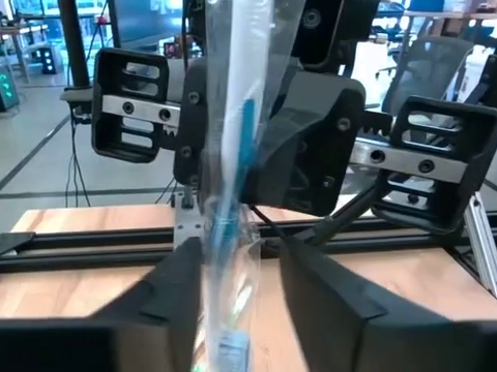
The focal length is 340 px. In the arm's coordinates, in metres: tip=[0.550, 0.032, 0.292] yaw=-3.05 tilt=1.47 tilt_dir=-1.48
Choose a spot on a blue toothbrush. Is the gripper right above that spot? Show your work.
Blue toothbrush: pixel (229, 155)
Spot straight below the gripper: (238, 247)
Error right in the picture ≈ -0.003 m
Error up in the picture ≈ 0.005 m
Picture right, in the arm's axes = (cos(yaw), sin(yaw)) = (cos(-3.05), sin(-3.05)) = (-0.996, -0.091)
Picture up, in the arm's axes = (-sin(yaw), cos(yaw)) = (0.091, -0.996)
Move = error right * picture right + error up * picture up = -0.003 * (-0.996, -0.091) + 0.005 * (0.091, -0.996) = (0.003, -0.005) m
New position = tip + move = (0.550, 0.032) + (0.003, -0.005) = (0.553, 0.027) m
Length of the move = sqrt(0.003^2 + (-0.005)^2) = 0.006 m
Lined up (within 0.02 m)? 0.006 < 0.02, so yes
